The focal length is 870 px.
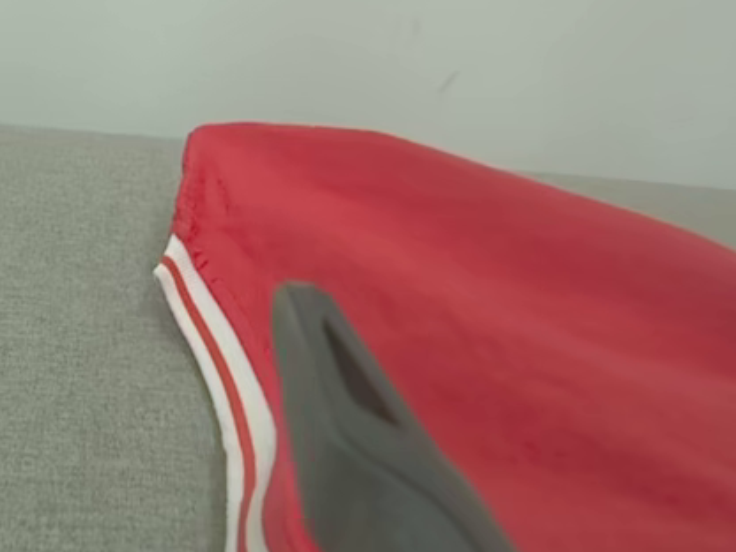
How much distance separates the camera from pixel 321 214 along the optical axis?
294 mm

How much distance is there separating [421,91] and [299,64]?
9.3cm

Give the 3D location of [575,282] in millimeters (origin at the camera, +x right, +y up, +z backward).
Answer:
(60, -2, -292)

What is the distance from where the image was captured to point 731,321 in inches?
11.36

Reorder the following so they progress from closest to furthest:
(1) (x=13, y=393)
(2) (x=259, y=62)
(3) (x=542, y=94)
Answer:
(1) (x=13, y=393) < (2) (x=259, y=62) < (3) (x=542, y=94)

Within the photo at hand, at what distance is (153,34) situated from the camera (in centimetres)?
58.4

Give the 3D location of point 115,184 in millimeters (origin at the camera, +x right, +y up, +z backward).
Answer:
(-110, 41, -371)

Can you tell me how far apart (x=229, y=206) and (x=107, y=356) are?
0.07 metres

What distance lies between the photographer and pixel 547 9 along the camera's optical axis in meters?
0.66

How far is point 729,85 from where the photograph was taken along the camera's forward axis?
2.381 ft

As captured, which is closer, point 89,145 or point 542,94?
point 89,145

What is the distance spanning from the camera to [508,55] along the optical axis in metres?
0.67

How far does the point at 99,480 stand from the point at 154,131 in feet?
1.44

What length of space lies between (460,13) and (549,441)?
1.521ft

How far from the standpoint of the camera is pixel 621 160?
73.1cm

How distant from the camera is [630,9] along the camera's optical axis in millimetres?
675

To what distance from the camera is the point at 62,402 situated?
0.24 m

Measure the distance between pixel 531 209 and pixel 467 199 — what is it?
0.02 metres

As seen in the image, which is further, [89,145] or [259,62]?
[259,62]

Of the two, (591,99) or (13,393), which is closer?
(13,393)

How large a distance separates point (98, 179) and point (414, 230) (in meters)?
0.15

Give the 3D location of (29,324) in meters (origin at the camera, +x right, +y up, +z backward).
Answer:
(-0.109, -0.016, -0.266)

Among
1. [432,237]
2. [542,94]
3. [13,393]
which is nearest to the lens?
[13,393]
